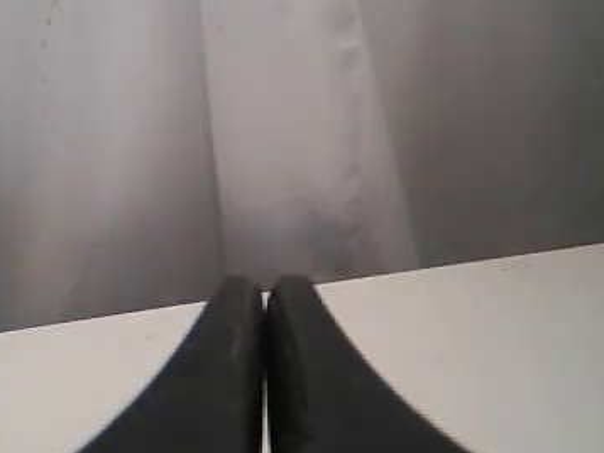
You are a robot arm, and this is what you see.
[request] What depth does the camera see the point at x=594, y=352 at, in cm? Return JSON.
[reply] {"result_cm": 61.8}
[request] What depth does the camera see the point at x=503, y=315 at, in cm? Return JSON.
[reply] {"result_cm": 66.9}
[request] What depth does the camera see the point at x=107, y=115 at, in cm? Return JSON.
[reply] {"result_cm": 82.1}
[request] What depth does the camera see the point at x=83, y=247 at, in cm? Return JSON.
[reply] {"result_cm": 88.4}
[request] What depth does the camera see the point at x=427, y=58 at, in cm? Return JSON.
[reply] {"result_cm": 80.0}
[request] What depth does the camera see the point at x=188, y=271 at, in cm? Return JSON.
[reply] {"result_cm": 90.1}
